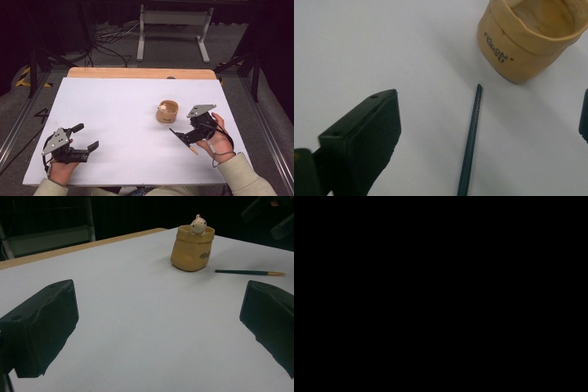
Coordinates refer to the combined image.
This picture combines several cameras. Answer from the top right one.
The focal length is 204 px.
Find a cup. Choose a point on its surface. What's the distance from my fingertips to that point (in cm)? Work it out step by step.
Where the fingertips would meet: at (487, 95), depth: about 11.2 cm
Cup: at (535, 42), depth: about 14.3 cm
Forward = object depth - fingertip depth = 14.3 - 11.2 = 3.1 cm
Right of the fingertips: about 3.6 cm
Down from the fingertips: about -3.6 cm
Distance = sqrt(forward^2 + right^2 + down^2) = sqrt(3.1^2 + 3.6^2 + (-3.6)^2) = 6.0 cm
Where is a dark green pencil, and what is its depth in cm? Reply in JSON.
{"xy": [473, 130], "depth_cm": 18.4}
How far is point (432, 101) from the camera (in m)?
0.19
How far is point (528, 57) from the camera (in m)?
0.16
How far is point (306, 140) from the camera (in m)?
0.17
